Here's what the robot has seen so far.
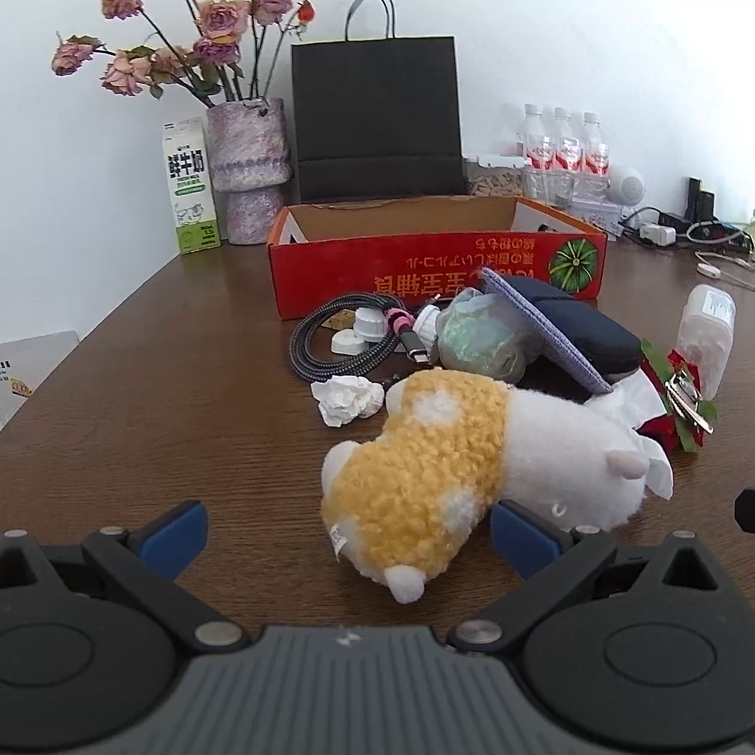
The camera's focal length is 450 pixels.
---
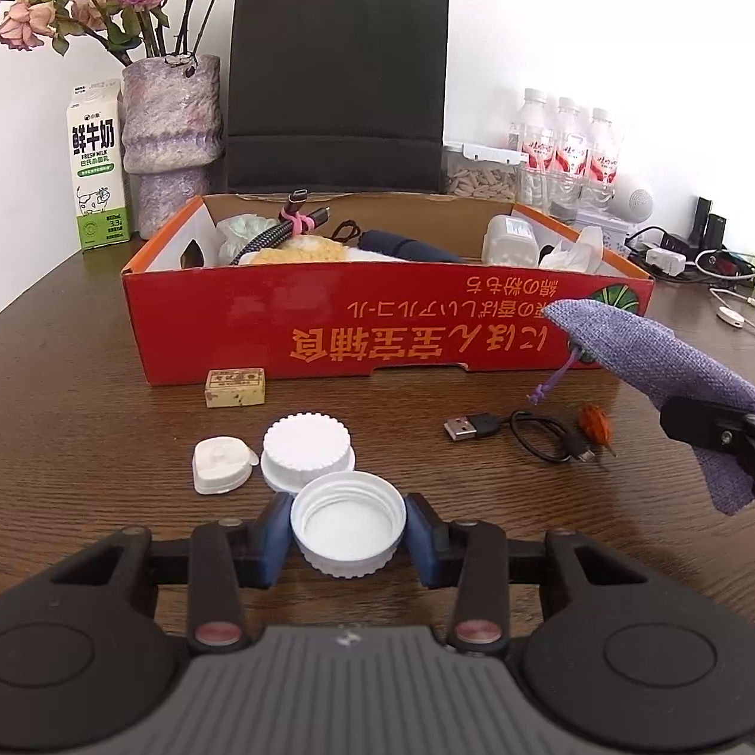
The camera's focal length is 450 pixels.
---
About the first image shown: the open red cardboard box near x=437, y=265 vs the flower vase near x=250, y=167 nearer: the open red cardboard box
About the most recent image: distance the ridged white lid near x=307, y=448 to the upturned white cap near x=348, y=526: 4.7 centimetres
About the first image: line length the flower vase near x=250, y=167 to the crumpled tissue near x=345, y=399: 51.6 centimetres
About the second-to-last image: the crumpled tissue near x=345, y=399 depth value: 25.3 centimetres
